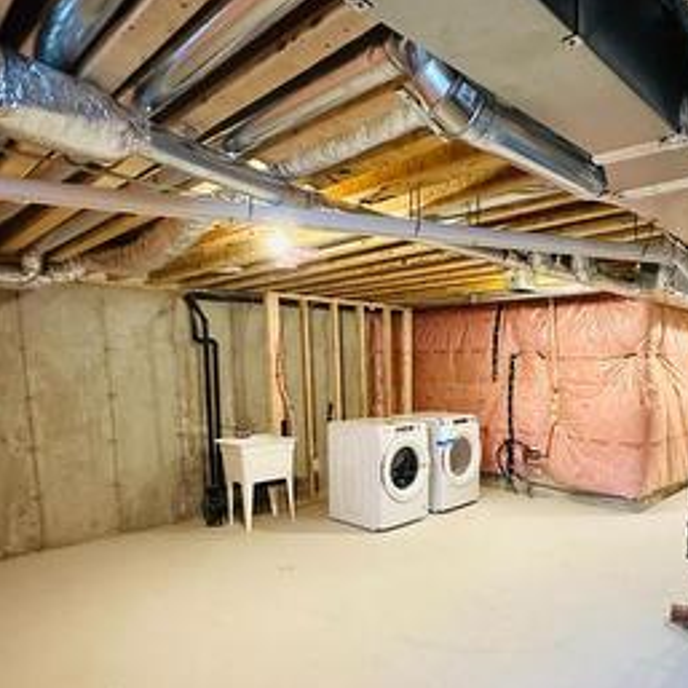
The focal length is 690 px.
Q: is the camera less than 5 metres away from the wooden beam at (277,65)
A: yes
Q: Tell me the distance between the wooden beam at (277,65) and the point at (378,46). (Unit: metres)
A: 0.37 metres
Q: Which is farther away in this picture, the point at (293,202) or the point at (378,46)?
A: the point at (293,202)
